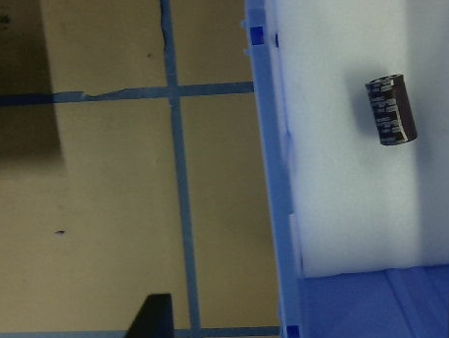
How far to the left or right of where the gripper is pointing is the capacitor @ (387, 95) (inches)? Right 3.0 inches.
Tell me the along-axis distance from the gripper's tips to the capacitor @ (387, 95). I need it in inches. Roughly 8.1 inches.
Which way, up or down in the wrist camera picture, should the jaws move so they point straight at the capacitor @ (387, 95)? Up.
